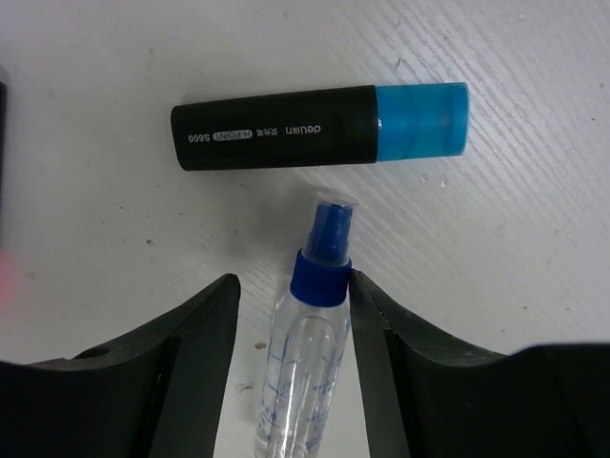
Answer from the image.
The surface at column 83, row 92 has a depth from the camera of 0.14 metres.
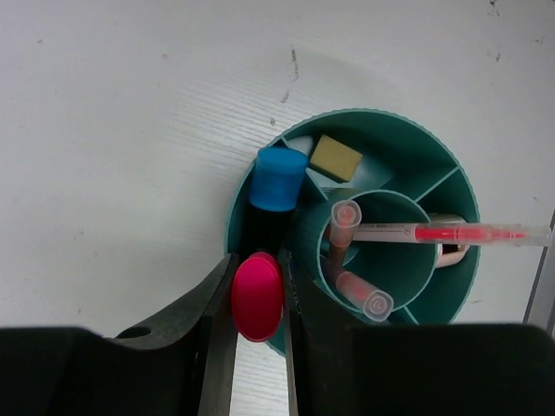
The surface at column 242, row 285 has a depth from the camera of 0.12 metres.
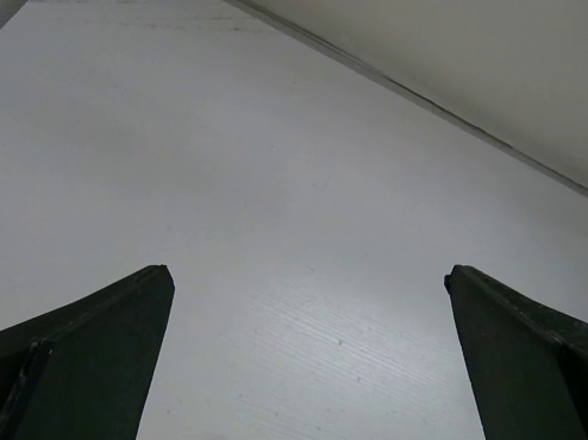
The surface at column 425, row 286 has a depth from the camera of 0.52 metres.
